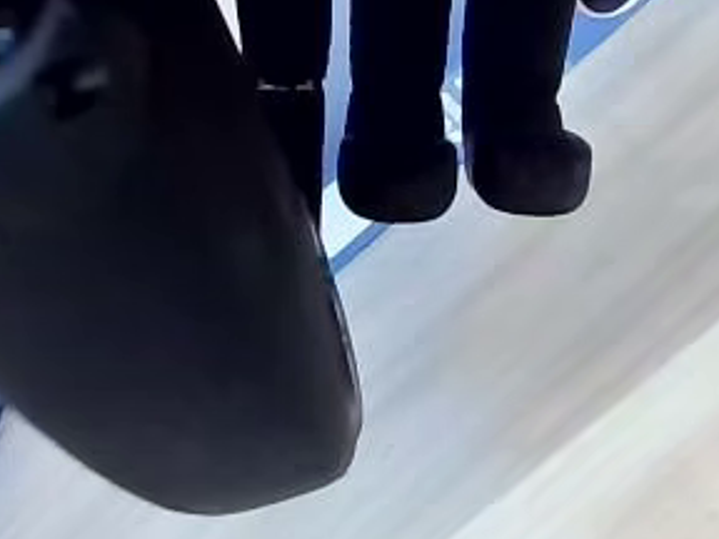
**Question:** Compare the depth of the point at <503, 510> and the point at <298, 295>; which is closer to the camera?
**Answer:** The point at <298, 295>

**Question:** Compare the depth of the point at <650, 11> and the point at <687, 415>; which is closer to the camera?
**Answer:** The point at <687, 415>

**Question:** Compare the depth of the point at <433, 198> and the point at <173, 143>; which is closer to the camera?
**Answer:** The point at <173, 143>

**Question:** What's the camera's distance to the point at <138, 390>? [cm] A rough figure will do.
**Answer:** ~7 cm

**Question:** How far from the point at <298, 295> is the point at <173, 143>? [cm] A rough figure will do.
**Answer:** ~2 cm

